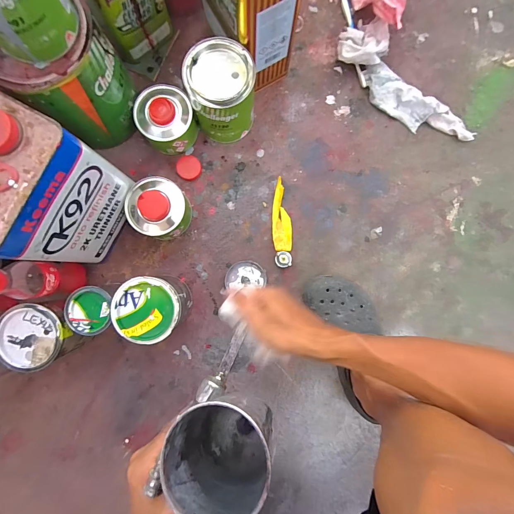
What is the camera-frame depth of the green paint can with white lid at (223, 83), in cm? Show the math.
Edges: (219, 36), (219, 142)
Real size parallel to the image plane ≈ 18.3 cm
Size in pixels = 142 − 36 = 106 px
Focal length ≈ 300 px
Depth = focal length × real size / size in pixels = 300 × 18.3 / 106 = 51.8 cm
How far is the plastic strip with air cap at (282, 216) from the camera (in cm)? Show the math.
Edges: (281, 177), (280, 268)
Real size parallel to the image plane ≈ 17.2 cm
Size in pixels = √((281 − 280)² + (268 − 177)²) = 91 px
Depth = focal length × real size / size in pixels = 300 × 17.2 / 91 = 56.7 cm
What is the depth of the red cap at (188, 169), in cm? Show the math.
Edges: (175, 167), (202, 167)
Real size parallel to the image plane ≈ 5.0 cm
Size in pixels = 202 − 175 = 27 px
Depth = focal length × real size / size in pixels = 300 × 5.0 / 27 = 55.6 cm
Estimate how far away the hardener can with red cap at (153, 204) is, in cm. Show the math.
Edges: (123, 208), (191, 208)
Real size parallel to the image plane ≈ 11.9 cm
Size in pixels = 191 − 123 = 68 px
Depth = focal length × real size / size in pixels = 300 × 11.9 / 68 = 52.5 cm
